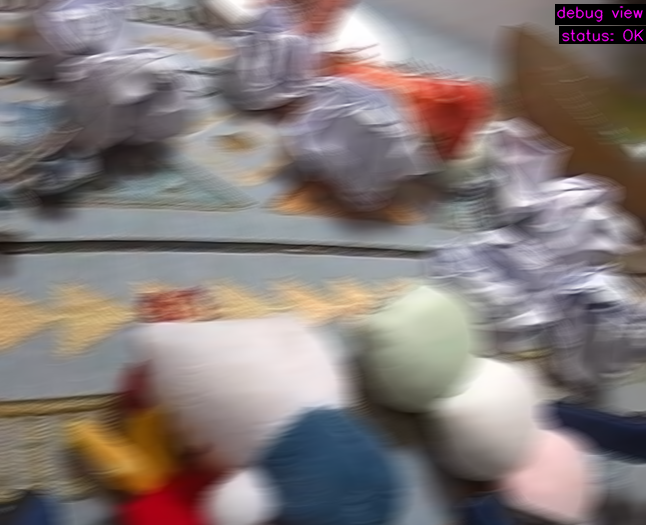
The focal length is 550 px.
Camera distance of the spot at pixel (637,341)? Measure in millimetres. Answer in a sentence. It's roughly 225 millimetres from the lens.
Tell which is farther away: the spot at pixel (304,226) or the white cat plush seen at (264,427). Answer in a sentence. It's the spot at pixel (304,226).
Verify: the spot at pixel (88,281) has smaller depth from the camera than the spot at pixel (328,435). no
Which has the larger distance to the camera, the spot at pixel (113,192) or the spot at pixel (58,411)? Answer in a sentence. The spot at pixel (113,192) is further.
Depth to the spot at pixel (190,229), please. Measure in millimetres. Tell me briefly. Around 203 millimetres.
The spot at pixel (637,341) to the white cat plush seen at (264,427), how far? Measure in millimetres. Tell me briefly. Close to 194 millimetres.
